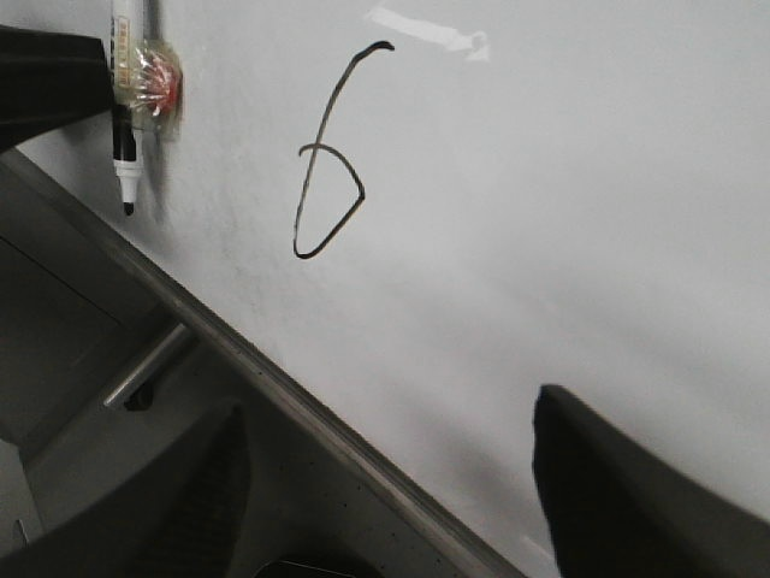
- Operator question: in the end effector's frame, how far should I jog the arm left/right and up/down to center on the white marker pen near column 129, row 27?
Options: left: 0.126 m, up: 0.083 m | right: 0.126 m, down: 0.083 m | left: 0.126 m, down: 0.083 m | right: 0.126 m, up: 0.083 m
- left: 0.126 m, up: 0.083 m
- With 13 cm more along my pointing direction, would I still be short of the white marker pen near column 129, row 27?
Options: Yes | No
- Yes
